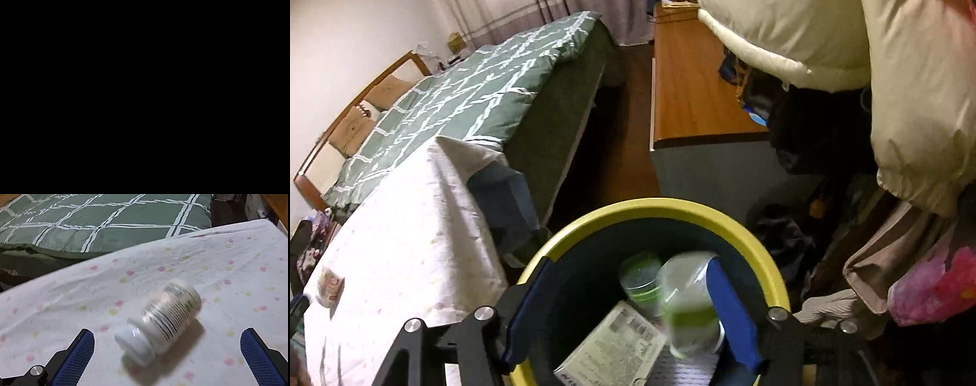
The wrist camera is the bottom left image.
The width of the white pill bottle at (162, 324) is 43 millimetres.
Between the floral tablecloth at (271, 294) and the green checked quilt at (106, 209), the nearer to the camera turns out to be the floral tablecloth.
